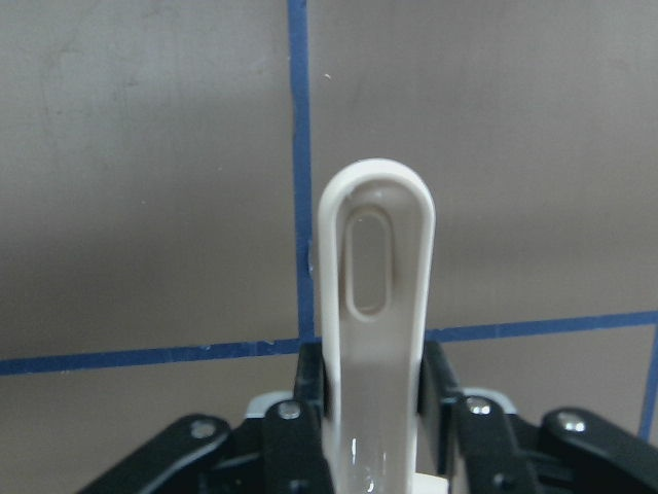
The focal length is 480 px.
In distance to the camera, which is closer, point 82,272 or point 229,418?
point 82,272

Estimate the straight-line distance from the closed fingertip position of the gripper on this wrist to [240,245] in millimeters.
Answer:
137

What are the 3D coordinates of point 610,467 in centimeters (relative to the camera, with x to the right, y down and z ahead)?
(5.2, 4.2, 9.0)

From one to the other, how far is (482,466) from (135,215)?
9.14 inches

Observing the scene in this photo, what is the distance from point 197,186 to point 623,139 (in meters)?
0.249

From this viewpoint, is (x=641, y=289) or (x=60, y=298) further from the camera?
(x=641, y=289)

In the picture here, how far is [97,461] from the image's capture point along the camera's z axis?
11.52 inches

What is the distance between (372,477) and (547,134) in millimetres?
213

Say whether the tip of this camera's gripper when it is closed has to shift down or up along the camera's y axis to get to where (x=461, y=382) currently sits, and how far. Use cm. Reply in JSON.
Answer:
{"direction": "down", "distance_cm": 4.9}

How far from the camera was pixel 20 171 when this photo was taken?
249 millimetres

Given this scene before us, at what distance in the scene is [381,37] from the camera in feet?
0.839

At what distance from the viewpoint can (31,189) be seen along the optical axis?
0.252m

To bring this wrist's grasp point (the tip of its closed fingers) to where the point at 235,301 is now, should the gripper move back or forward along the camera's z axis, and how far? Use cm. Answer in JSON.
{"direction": "forward", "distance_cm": 12.0}

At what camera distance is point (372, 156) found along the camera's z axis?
0.270 meters

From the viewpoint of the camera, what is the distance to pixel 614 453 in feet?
0.298

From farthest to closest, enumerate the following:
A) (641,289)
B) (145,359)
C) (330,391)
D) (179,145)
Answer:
(641,289)
(145,359)
(179,145)
(330,391)

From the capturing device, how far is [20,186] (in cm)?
25.1

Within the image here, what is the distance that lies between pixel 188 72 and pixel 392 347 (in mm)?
181

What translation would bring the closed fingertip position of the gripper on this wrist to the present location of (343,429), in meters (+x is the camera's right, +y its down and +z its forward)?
(-0.009, 0.024, 0.004)

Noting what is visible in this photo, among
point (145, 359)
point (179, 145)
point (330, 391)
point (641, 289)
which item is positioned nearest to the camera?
point (330, 391)

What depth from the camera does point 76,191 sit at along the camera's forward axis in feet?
0.837

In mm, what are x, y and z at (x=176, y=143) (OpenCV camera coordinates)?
(-85, -54, 256)

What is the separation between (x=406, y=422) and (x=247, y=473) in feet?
0.220

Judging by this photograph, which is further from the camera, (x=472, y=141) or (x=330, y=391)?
(x=472, y=141)

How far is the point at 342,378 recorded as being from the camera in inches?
6.24

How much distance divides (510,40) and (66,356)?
0.306 meters

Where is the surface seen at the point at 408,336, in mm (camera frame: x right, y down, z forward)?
(22, 28, 148)
